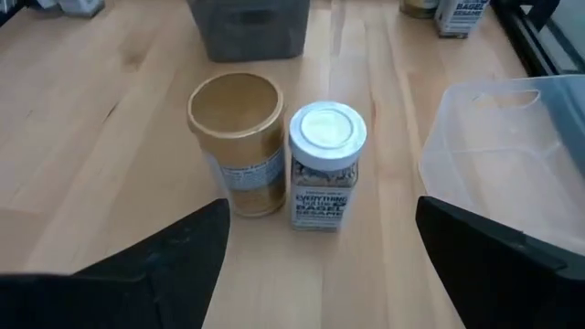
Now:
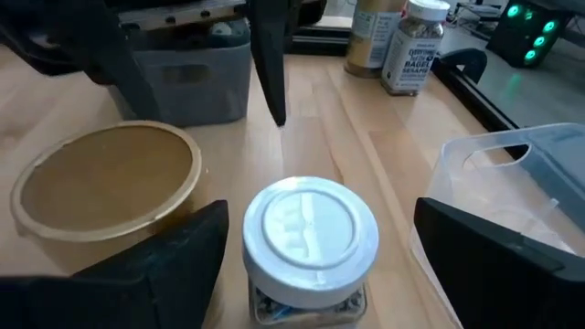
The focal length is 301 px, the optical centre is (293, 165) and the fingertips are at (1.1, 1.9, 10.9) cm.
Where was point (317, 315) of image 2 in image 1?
[327, 179]
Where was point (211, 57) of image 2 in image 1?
[277, 1]
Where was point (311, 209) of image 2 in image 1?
[330, 120]
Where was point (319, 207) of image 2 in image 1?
[335, 119]
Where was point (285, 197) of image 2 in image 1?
[317, 112]
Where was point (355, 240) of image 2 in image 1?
[350, 138]
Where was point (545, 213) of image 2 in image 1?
[548, 154]
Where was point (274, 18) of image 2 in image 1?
out of view
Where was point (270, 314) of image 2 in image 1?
[301, 175]
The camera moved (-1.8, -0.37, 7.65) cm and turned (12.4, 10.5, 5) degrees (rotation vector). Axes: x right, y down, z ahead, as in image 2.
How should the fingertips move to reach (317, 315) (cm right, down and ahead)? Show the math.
Match in image 1: (327, 179)
Lens distortion: small
Without the rotation = (327, 179) rotated by (-12.4, -10.5, -5) degrees = (276, 245)
Shift in y = 245 − 315 = -70 px
Pixels from centre = 245 − 165 = 80 px
Depth = (focal length × move down − pixels from centre × move ahead) / shift = (301 × (-0.37) − 80 × 7.65) / (-70) = (-111.37 − 612) / (-70) = -723.37 / (-70) = 10.3 cm
Right of the camera = (x − centre x) × depth / focal length = (317 − 293) × 10.3 / 301 = 0.8 cm
Down from the camera = (y − centre y) × depth / focal length = (315 − 165) × 10.3 / 301 = 5.1 cm
From the fingertips = (right, down, depth) − fingertips = (0.8, 5.1, 10.3) − (1.1, 1.9, 10.9) = (-0.3, 3.2, -0.6) cm
Would closing now pinch that exact spot? no
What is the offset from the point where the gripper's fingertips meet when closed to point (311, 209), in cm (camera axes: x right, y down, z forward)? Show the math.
Match in image 1: (330, 120)
Lens distortion: small
Without the rotation = (330, 120) rotated by (-12.4, -10.5, -5) degrees = (273, 185)
Shift in x = 273 − 311 = -38 px
Pixels from centre = 273 − 293 = -20 px
Depth = (focal length × move right − pixels from centre × move ahead) / shift = (301 × (-1.8) − (-20) × 7.65) / (-38) = (-541.8 − (-153)) / (-38) = -388.8 / (-38) = 10.2 cm
Right of the camera = (x − centre x) × depth / focal length = (311 − 293) × 10.2 / 301 = 0.6 cm
Down from the camera = (y − centre y) × depth / focal length = (209 − 165) × 10.2 / 301 = 1.5 cm
From the fingertips = (right, down, depth) − fingertips = (0.6, 1.5, 10.2) − (1.1, 1.9, 10.9) = (-0.5, -0.4, -0.7) cm
Would closing now pinch that exact spot? yes
